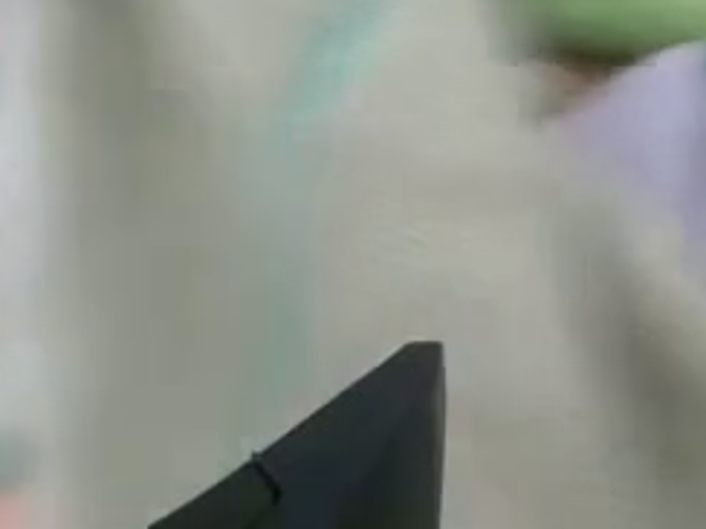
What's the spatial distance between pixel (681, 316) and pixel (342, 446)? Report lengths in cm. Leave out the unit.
14.6
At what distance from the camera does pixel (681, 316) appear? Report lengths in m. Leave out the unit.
0.205
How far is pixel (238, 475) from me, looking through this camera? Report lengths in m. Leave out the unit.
0.076
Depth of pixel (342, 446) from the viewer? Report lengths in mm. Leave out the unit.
80
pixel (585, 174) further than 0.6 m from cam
no
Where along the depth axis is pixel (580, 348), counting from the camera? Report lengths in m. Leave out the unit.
0.218
